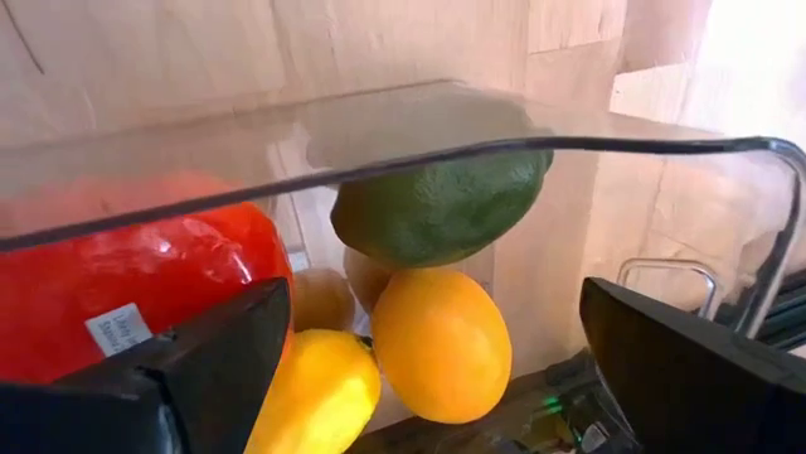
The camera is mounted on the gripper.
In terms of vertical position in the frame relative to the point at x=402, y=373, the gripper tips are further up.
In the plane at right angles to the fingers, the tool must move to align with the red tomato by 6.3cm to the left and 1.5cm up.
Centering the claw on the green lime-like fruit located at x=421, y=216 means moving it 0.5cm to the left and 1.8cm up.
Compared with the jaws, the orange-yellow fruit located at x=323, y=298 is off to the left.
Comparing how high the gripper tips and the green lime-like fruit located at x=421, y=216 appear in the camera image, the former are lower.
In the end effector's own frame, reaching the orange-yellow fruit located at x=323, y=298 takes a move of 4.7cm to the left, 4.0cm down and 6.8cm forward.
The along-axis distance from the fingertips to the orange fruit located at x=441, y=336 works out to 3.5cm.
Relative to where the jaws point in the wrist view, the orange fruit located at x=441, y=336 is 3.6cm down.
